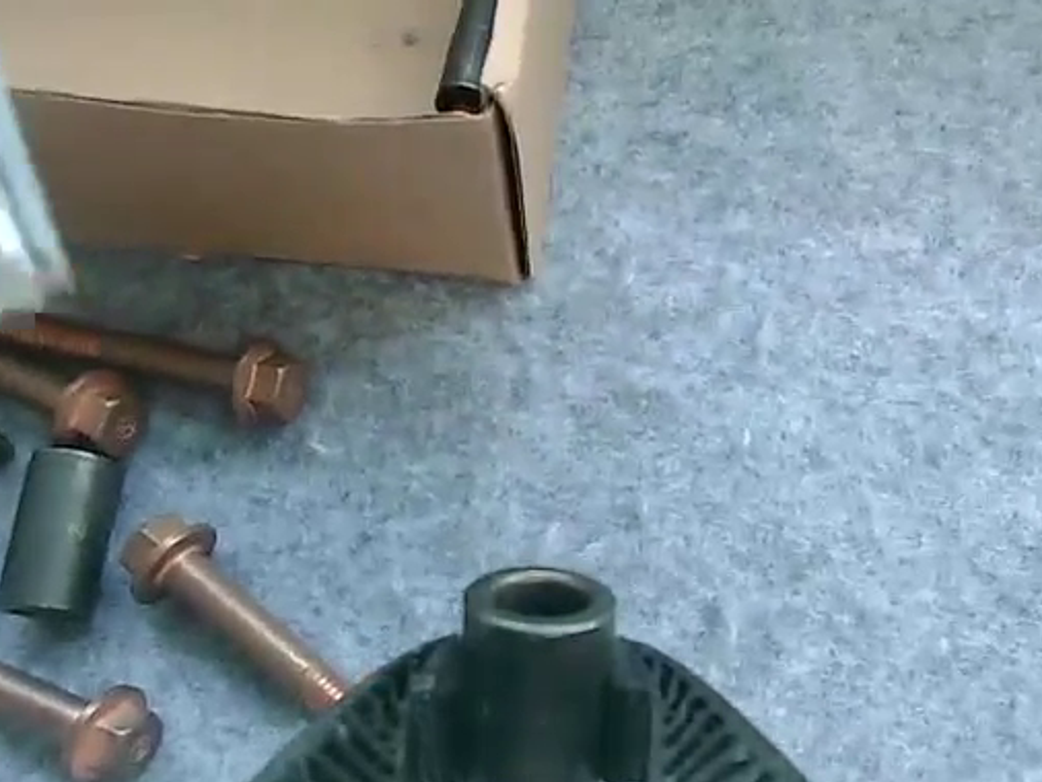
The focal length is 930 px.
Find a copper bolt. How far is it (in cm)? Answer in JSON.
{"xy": [167, 554], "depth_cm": 19.0}
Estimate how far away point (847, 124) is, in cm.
23.9
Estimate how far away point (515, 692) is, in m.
0.109
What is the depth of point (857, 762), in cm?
19.4
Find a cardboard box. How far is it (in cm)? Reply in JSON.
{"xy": [320, 132], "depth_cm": 17.0}
